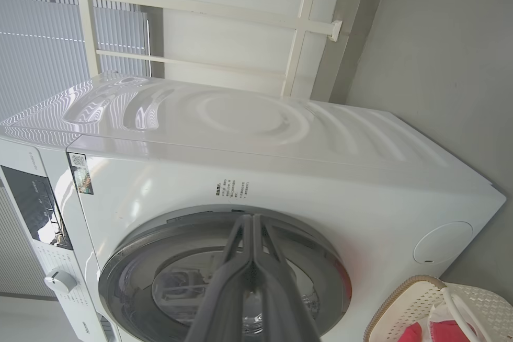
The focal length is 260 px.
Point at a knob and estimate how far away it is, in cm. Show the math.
Position in the image: (59, 281)
Endpoints: (50, 271), (69, 291)
Size in the image = √((69 - 50)² + (291 - 271)²) = 28 px
Physical size ≈ 5.3 cm
Distance from the camera = focal length × physical size / size in the image = 260 × 5.3 / 28 = 49.2 cm
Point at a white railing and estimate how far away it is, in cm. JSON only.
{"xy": [299, 22], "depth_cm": 107.4}
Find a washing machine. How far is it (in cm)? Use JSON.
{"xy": [141, 158], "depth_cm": 36.4}
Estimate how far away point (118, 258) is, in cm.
41.8
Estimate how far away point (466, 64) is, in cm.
54.1
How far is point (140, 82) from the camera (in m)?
0.641
